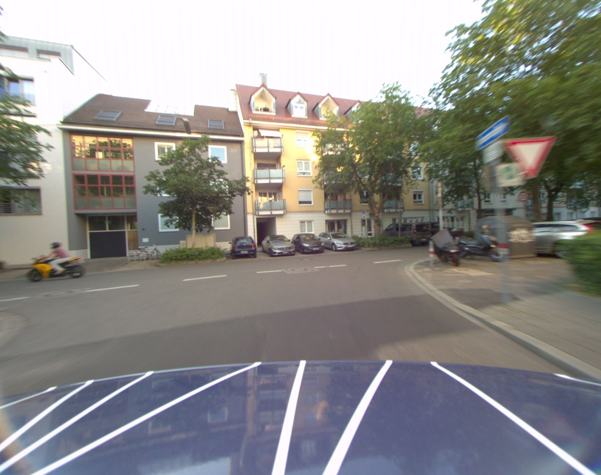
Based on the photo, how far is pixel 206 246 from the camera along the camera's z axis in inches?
743

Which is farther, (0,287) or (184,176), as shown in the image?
(184,176)

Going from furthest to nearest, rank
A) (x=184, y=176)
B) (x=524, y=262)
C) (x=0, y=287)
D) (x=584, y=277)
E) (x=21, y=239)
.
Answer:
(x=21, y=239) > (x=184, y=176) > (x=0, y=287) > (x=524, y=262) > (x=584, y=277)

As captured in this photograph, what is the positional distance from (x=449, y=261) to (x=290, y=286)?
6156 millimetres

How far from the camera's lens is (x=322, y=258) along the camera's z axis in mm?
14983

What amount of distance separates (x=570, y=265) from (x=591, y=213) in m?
52.0

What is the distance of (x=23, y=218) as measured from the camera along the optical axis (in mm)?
18223

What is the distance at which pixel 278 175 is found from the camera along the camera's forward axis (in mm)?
23012

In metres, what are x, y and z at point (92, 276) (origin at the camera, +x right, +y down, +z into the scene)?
(-10.66, 2.00, 13.26)

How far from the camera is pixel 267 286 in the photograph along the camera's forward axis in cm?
806

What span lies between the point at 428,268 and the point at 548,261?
5372mm

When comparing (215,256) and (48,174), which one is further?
(48,174)

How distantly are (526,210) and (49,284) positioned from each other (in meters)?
47.8

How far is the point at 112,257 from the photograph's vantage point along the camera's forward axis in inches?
850

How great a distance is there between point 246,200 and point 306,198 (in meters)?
5.47

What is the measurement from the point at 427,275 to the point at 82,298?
10932 mm

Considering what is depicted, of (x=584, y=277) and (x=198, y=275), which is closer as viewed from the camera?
(x=584, y=277)

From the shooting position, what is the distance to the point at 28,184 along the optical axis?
1827cm

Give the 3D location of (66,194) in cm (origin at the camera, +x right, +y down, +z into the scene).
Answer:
(-1718, -320, 1892)

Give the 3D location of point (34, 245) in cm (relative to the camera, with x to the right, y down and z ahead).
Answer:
(-1897, 59, 1845)

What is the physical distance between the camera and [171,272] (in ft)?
40.8

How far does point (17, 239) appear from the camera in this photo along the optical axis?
59.5 feet

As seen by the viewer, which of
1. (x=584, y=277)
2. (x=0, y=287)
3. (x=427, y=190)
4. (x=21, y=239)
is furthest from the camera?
(x=427, y=190)
